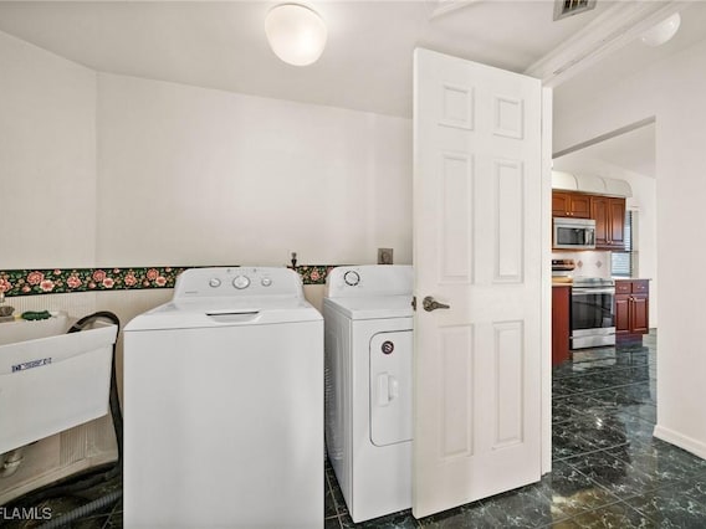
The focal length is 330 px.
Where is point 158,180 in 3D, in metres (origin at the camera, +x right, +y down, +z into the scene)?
(-1.19, -0.52, 2.08)

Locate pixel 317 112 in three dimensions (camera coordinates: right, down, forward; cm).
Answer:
(-25, -107, 235)

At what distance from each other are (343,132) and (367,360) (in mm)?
1679

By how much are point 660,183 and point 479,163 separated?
1.48 metres

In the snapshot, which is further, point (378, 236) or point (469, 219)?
point (378, 236)

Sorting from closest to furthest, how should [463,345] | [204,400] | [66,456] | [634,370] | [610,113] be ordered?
[204,400], [463,345], [66,456], [610,113], [634,370]

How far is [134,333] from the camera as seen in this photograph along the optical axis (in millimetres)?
1208

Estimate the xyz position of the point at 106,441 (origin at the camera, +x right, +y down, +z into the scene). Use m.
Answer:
(-1.42, 1.02, 1.97)

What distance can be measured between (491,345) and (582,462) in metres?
0.98

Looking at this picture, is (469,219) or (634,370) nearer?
(469,219)

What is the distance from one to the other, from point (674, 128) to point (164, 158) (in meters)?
3.14

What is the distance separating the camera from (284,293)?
1.91 meters

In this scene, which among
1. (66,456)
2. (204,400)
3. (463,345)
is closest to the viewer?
(204,400)

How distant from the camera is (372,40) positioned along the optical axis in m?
1.68

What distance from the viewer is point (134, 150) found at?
2.04 m

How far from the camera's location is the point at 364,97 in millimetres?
2246

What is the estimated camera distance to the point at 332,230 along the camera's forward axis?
237cm

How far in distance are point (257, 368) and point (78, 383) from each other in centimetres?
82

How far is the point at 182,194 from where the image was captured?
6.96 ft

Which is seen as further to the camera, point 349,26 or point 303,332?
point 349,26

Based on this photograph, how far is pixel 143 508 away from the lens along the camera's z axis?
3.96 ft

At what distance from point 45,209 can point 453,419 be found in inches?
91.7

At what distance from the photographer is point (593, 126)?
2435mm
